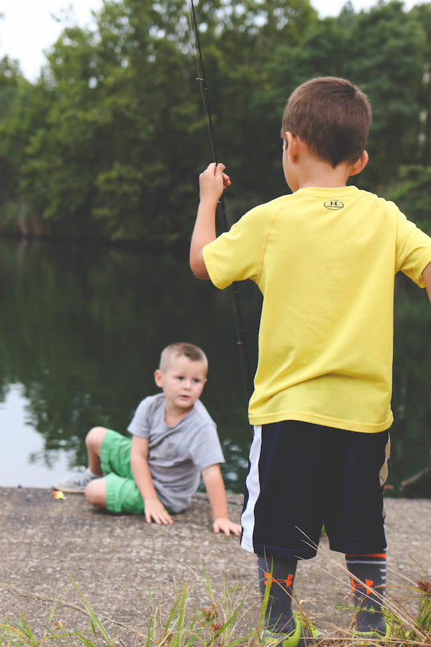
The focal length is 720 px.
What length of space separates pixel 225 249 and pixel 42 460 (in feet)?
14.7

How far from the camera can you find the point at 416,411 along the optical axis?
7953 mm

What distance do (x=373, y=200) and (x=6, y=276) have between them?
20986mm

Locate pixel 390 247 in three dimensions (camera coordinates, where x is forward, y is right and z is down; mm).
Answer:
(2059, 502, -216)

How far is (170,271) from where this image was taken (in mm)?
26250

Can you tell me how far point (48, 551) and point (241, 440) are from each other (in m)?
3.67

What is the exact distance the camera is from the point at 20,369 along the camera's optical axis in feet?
30.4

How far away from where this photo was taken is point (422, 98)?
32.2 metres

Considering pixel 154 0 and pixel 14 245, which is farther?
pixel 14 245

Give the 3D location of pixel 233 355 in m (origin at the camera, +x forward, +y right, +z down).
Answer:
(10.81, 0.26, 0.48)

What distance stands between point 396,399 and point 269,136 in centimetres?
2927

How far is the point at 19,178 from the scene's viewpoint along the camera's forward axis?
52.6 m

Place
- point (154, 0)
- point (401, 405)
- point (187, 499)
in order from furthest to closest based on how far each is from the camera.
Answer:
point (154, 0) → point (401, 405) → point (187, 499)

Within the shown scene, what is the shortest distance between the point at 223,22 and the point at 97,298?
79.0 ft

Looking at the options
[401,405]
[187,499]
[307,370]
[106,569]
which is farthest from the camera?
[401,405]

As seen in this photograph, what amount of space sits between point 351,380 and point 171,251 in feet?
119

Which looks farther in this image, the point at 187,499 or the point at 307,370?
the point at 187,499

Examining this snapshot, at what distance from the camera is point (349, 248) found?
6.69ft

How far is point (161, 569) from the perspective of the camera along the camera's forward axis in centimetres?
298

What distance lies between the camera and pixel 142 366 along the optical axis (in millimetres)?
9789

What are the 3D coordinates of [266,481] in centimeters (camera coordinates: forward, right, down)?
(207, 15, 45)

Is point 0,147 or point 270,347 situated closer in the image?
point 270,347

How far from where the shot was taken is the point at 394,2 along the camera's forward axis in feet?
94.7
